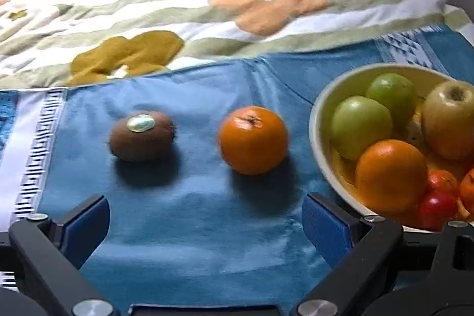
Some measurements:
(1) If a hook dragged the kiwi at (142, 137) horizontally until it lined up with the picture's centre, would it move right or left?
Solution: right
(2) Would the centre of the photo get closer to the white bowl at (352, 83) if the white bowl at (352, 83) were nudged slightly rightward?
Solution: no
